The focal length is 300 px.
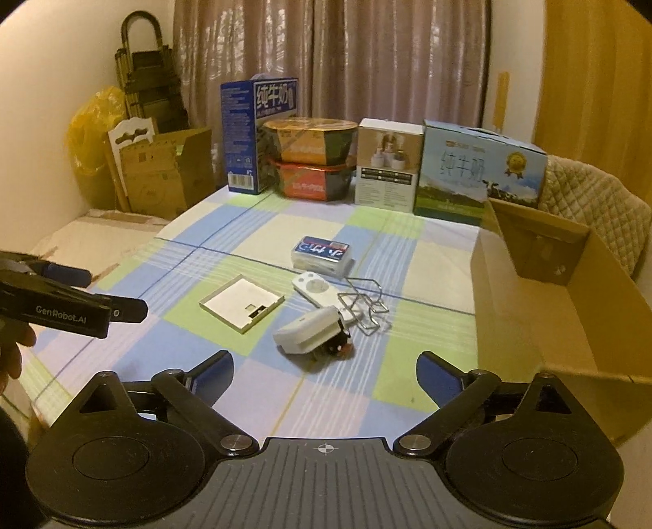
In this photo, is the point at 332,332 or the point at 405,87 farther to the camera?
the point at 405,87

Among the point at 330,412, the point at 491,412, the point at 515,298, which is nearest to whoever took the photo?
the point at 491,412

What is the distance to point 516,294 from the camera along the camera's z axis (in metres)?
0.238

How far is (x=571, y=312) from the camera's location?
38.5cm

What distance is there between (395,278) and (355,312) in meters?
0.109

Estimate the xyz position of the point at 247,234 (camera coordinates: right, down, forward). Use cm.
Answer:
(-14.8, -8.7, 55.2)

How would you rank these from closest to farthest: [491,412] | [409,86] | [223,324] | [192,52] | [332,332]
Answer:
[491,412], [332,332], [223,324], [409,86], [192,52]

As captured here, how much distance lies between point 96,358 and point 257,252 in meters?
0.312

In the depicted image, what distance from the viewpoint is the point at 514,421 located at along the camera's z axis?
0.188ft

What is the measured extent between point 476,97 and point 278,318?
1.427 meters

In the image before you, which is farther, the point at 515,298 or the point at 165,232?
the point at 165,232

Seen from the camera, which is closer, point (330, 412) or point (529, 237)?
point (330, 412)

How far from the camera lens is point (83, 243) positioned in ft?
3.488

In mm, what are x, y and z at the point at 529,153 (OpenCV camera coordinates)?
(409, -258, 472)

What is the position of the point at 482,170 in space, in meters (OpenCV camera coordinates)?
(0.314, -0.224, 0.527)

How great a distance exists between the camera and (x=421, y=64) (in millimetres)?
1133

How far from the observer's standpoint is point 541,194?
0.522 m

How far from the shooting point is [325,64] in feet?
4.015

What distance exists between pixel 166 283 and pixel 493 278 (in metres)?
0.465

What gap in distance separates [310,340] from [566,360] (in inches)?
13.88

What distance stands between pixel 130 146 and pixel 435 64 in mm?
1495

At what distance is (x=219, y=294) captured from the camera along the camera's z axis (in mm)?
418

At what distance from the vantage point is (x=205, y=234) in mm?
551
